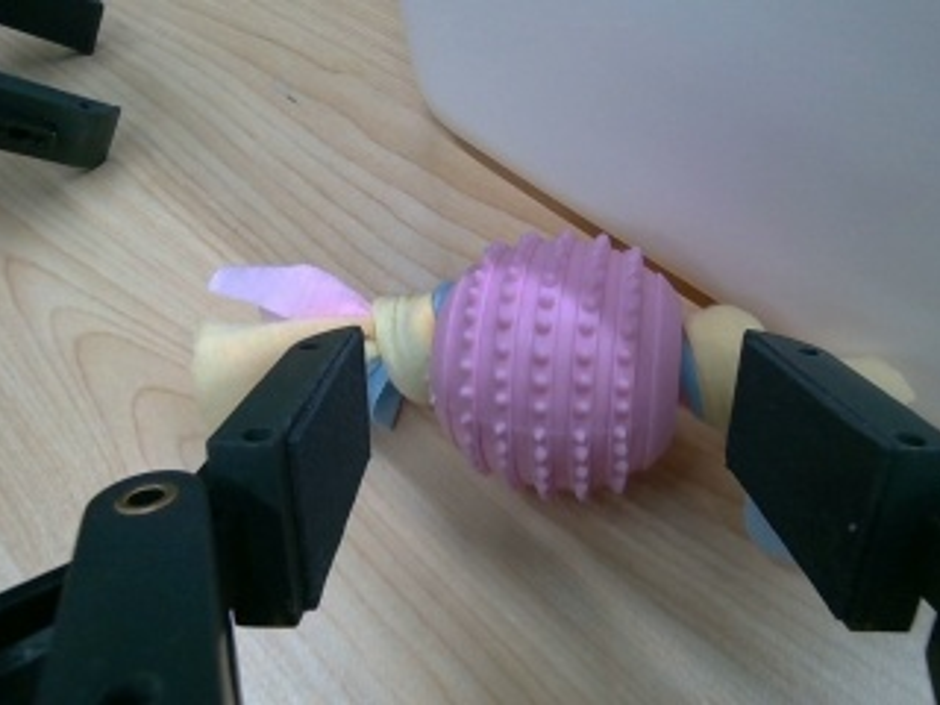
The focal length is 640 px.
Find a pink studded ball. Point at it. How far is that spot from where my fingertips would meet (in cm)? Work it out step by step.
Where the fingertips would meet: pixel (548, 389), depth ≈ 11.2 cm
Pink studded ball: pixel (556, 330), depth ≈ 11.9 cm
Ahead = object depth - fingertip depth = 11.9 - 11.2 = 0.7 cm
Right of the fingertips ≈ 0.2 cm
Down from the fingertips ≈ -1.1 cm
Straight-line distance = sqrt(ahead^2 + right^2 + down^2) = sqrt(0.7^2 + 0.2^2 + (-1.1)^2) = 1.3 cm
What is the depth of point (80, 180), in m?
0.220
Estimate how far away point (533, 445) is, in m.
0.127
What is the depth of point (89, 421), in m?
0.173
